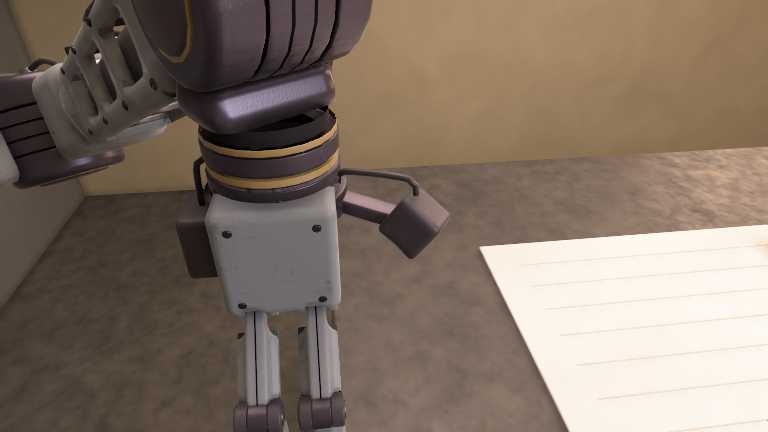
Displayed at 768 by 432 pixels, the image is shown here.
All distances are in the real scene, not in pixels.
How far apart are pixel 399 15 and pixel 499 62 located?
630 millimetres

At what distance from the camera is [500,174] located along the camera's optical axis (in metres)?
1.41

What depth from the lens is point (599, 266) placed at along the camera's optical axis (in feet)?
3.43

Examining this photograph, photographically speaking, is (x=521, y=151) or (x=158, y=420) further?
(x=521, y=151)

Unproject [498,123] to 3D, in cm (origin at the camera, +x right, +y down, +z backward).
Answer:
(69.3, -56.0, -285.9)

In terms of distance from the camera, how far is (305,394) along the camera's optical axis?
0.759 ft

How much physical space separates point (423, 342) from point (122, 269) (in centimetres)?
187.6

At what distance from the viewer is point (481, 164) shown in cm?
146.3

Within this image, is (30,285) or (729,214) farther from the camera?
(30,285)

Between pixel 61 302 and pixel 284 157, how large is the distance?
7.609 ft

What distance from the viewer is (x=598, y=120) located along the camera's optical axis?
9.640 feet

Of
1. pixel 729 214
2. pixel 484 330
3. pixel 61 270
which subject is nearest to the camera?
pixel 484 330

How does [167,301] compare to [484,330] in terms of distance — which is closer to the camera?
[484,330]

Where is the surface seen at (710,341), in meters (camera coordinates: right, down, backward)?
(0.601, 0.231, -0.870)

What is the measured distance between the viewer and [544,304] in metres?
0.95

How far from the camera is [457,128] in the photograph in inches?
111.86

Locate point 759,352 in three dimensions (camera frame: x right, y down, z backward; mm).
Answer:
(675, 245, -849)

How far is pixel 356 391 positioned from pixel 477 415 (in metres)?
0.20

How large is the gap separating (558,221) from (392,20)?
5.457 ft

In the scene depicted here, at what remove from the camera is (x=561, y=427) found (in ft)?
2.41

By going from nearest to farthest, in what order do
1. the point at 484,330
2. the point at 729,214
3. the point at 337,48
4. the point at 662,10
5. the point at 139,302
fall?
the point at 337,48, the point at 484,330, the point at 729,214, the point at 139,302, the point at 662,10

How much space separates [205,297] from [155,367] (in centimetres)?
37.9

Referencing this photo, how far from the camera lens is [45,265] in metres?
2.24
